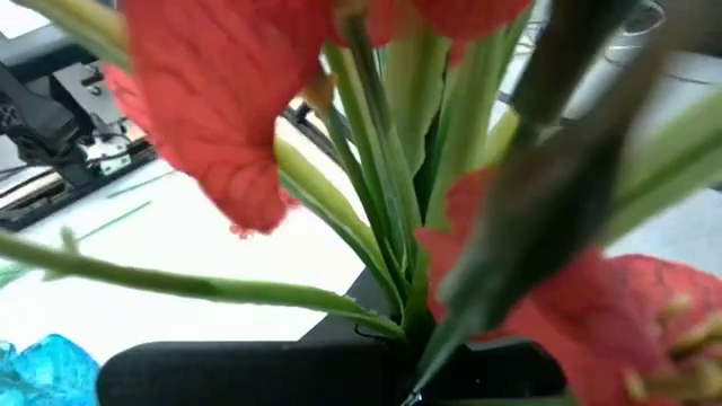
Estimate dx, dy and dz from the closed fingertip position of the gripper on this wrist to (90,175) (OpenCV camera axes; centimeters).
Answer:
(-52.0, -7.8, 56.1)

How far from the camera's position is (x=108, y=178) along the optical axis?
0.681 m

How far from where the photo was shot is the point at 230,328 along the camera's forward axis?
0.437 meters

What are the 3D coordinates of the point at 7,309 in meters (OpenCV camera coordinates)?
(-0.512, 0.146, 0.517)

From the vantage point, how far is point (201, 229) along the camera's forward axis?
0.558 meters

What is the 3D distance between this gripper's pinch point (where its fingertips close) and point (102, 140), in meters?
0.803

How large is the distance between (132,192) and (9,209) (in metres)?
0.218

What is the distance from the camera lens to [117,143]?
0.702 meters

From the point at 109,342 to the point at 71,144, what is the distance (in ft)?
1.256

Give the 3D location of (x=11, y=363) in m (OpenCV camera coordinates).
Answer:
(-0.313, 0.139, 0.321)

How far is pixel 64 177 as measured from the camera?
2.148 ft

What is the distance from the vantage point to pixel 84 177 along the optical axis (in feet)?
2.179

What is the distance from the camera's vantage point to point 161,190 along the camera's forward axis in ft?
2.104

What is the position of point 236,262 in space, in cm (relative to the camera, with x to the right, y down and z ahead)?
(-17.8, 7.6, 50.4)

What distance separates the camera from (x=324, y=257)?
19.07 inches

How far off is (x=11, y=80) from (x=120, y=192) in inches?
8.60

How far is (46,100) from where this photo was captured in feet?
1.912

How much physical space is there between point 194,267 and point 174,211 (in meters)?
0.137

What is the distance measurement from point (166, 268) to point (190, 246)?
4.4 centimetres

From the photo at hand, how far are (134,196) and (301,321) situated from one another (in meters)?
0.425
